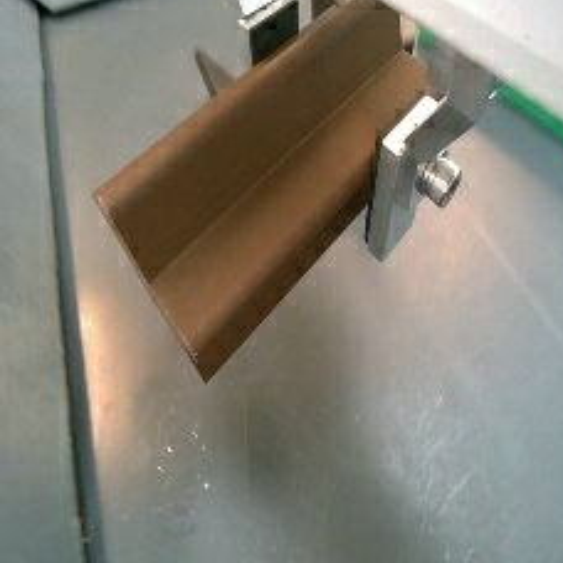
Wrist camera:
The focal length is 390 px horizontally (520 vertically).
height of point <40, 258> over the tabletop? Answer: 1.5 cm
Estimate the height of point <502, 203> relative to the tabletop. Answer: 0.0 cm
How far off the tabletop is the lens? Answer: 19.7 cm
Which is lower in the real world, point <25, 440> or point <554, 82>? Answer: Point <25, 440>
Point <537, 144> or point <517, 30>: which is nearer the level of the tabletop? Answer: Point <537, 144>
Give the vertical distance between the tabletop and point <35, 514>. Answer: 2.1 cm
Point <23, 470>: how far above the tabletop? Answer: 2.4 cm
